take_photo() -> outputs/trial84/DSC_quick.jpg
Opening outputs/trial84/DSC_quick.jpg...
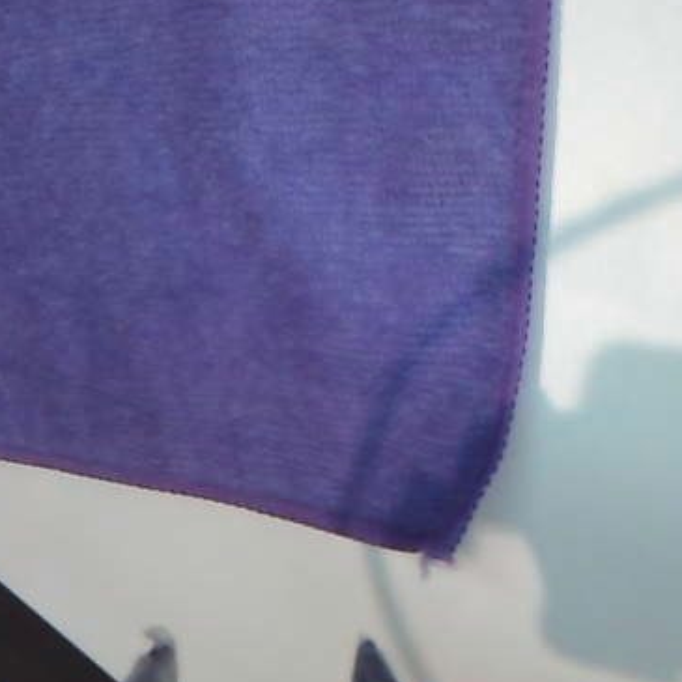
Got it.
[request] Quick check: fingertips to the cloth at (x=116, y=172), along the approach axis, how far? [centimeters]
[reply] 12.3
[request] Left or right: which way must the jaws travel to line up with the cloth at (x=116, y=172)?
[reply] left
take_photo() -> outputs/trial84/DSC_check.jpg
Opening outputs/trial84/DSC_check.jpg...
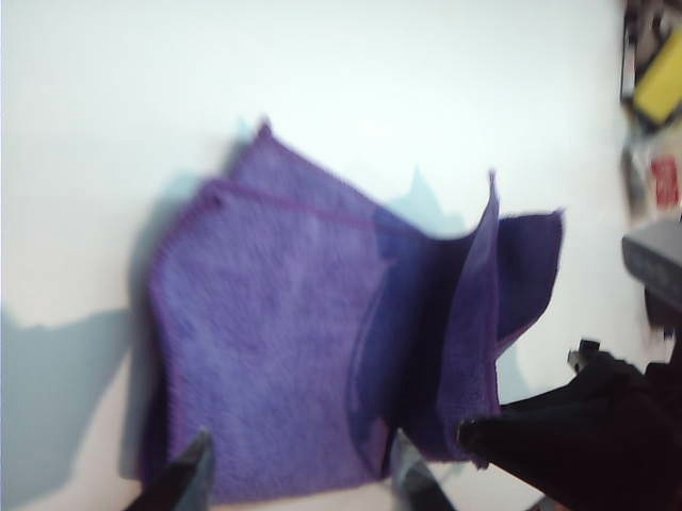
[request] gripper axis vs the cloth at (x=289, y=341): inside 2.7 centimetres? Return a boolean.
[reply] False
